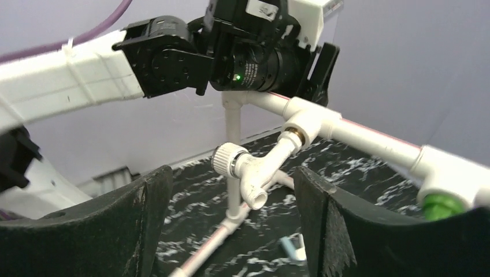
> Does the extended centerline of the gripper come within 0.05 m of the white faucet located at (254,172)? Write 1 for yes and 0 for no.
0
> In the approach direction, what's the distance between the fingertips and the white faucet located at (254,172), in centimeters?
5.0
